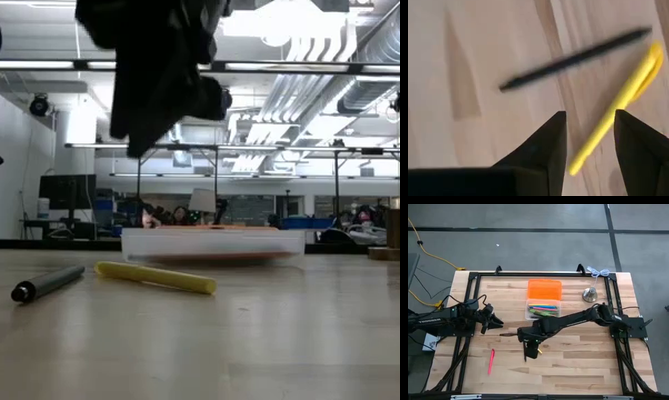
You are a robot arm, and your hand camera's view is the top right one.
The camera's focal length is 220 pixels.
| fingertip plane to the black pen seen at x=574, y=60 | 3.7 inches |
